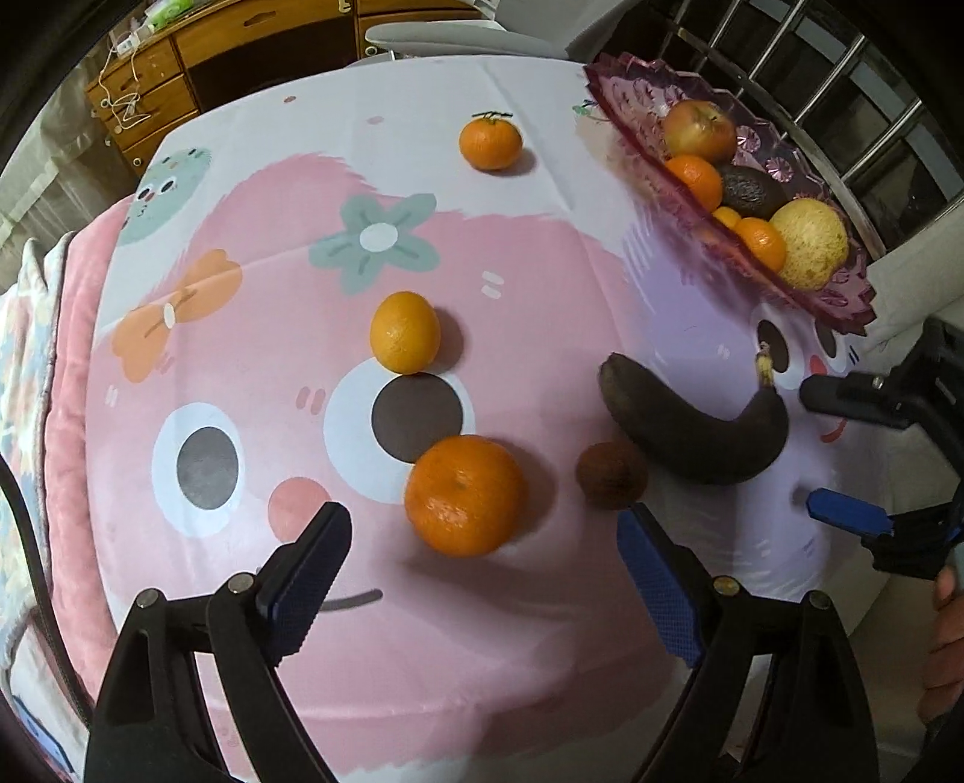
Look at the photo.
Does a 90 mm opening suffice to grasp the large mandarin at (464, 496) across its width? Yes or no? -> yes
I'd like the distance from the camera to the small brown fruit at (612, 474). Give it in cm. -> about 14.2 cm
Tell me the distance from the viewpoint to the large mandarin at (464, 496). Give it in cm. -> about 12.6 cm
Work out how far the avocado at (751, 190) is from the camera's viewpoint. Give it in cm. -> about 17.7 cm
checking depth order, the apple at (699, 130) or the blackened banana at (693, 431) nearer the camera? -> the blackened banana
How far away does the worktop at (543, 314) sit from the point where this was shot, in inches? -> about 7.2 in
